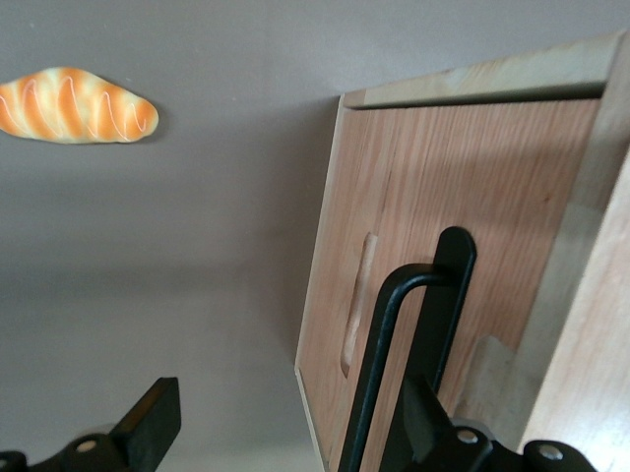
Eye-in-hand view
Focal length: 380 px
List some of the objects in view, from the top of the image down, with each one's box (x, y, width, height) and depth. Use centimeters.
1. wooden box: [296, 32, 334, 440]; 14.4 cm
2. orange bread: [0, 68, 158, 76]; 31.9 cm
3. black handle: [339, 227, 137, 245]; 18.0 cm

